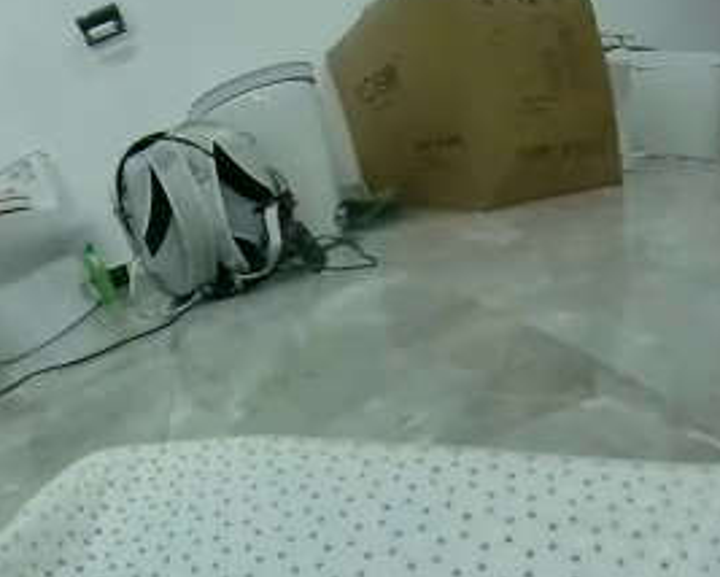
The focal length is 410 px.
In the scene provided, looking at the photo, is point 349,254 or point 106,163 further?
point 106,163

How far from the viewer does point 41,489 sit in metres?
0.271

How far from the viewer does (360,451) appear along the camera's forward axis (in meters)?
0.293

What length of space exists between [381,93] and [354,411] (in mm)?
1328

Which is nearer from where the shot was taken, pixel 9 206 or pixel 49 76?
pixel 9 206

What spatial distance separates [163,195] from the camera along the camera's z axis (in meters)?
0.843

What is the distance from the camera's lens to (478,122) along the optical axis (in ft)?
3.753

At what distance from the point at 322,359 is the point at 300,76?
85.2cm

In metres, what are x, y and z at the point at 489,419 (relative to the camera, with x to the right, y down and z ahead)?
(0.102, 0.092, 0.319)

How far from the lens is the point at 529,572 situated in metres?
0.182

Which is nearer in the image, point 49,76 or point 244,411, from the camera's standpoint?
point 244,411

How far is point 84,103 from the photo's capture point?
1.426 meters

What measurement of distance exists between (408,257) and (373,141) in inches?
35.71

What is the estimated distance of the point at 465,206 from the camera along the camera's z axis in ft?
4.124

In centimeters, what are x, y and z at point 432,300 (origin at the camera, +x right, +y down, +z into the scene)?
(9.7, 1.5, 59.4)

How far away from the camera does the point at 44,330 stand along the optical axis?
940 millimetres

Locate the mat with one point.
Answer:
(567,559)

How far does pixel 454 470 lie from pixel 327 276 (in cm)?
61.2
